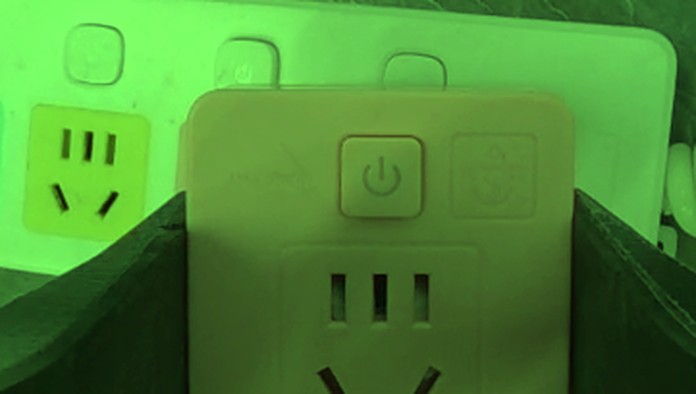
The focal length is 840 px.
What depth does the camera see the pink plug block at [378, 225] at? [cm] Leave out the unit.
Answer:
12.6
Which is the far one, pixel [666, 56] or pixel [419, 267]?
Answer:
pixel [666, 56]
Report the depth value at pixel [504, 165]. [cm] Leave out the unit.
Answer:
12.4
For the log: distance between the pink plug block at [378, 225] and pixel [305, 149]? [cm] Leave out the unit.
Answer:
1.6
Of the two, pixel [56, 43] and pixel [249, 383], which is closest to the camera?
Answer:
pixel [249, 383]
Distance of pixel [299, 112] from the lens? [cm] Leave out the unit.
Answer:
12.5
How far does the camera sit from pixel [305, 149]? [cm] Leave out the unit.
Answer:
12.5
